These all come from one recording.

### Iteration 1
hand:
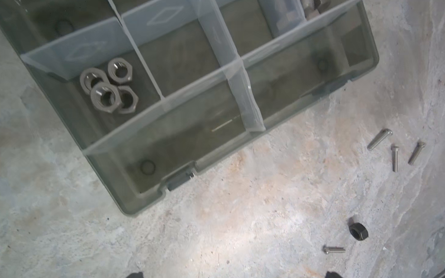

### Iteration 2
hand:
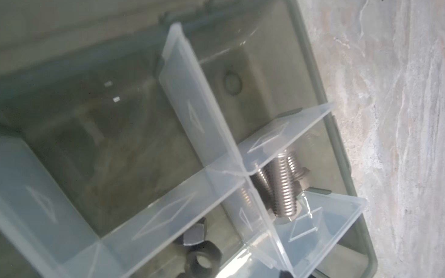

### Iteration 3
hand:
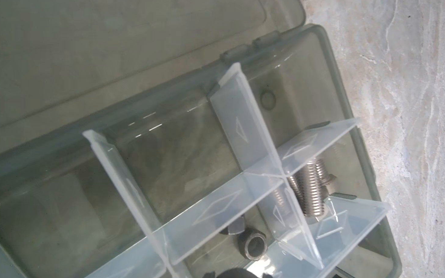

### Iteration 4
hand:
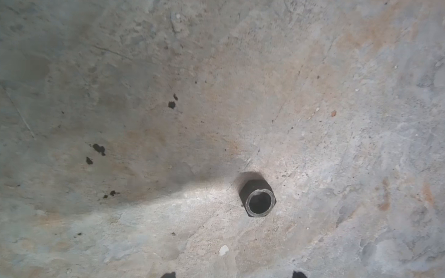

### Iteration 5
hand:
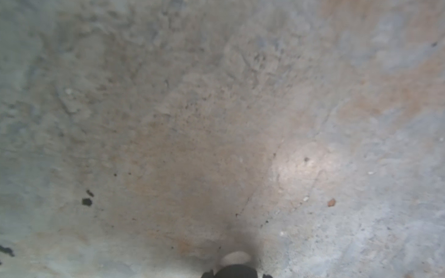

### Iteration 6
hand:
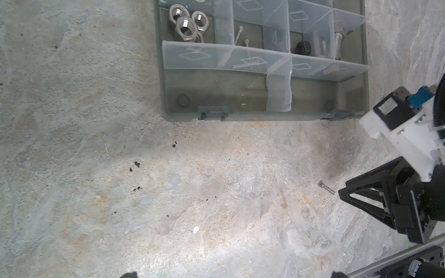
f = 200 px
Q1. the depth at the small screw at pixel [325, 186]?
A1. The small screw at pixel [325, 186] sits about 12.6 in away.

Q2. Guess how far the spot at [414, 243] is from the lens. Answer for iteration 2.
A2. Roughly 10.5 in from the viewpoint.

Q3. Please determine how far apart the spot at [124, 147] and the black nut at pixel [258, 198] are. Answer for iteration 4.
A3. My estimate is 3.3 in.

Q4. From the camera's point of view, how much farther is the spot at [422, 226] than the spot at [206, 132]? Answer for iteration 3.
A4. That's about 3.7 in.

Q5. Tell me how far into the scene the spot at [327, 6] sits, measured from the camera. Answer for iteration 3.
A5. The spot at [327, 6] sits about 8.0 in away.

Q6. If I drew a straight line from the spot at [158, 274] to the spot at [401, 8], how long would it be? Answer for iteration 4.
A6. ~8.8 in

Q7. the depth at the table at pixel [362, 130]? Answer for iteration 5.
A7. Approximately 2.9 in.

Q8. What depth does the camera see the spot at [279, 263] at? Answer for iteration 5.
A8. It's 3.8 in away.

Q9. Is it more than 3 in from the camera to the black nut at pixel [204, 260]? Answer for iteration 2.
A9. Yes

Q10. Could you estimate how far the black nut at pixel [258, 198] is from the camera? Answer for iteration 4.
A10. The depth is 5.0 in.

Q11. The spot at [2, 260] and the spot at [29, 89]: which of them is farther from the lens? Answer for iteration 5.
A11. The spot at [2, 260] is further.

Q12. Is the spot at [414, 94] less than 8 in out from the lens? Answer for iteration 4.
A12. Yes

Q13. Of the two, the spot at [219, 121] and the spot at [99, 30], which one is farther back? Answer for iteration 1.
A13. The spot at [219, 121] lies farther out.

